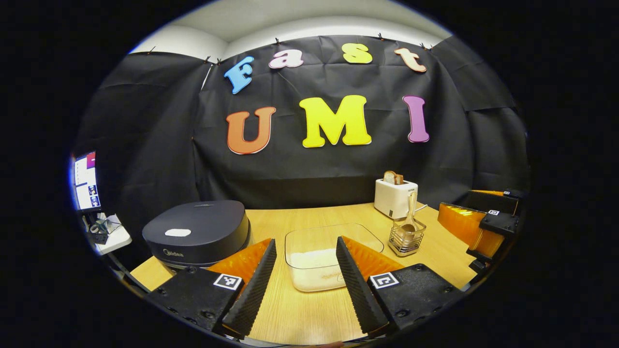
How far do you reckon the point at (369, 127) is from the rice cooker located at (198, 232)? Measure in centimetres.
74.6
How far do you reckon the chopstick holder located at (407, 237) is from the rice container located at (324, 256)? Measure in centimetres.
20.8
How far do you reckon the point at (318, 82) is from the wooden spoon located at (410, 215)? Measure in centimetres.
77.7
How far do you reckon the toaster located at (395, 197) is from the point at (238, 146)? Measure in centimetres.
80.5
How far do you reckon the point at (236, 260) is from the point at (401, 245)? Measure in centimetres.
36.8
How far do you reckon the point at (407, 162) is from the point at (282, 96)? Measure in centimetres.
76.0
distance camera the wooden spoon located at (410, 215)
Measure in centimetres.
32.3
